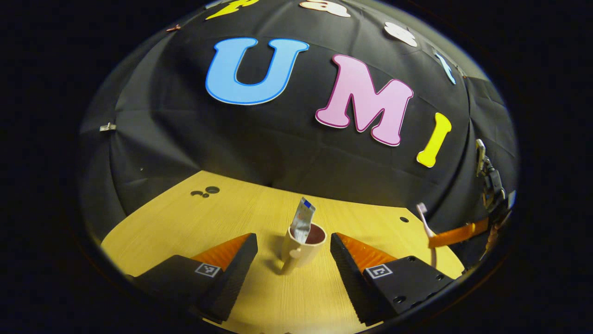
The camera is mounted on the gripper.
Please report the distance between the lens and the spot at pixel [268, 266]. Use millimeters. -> It's roughly 237 millimeters from the lens.
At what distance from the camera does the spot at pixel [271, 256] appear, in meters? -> 0.268 meters, roughly.
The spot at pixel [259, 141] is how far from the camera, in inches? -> Its depth is about 18.9 inches.
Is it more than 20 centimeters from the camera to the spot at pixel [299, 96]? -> Yes.
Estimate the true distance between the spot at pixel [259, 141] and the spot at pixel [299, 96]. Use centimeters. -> Roughly 21.2 centimeters.
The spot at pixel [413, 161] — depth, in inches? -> Approximately 19.4 inches.
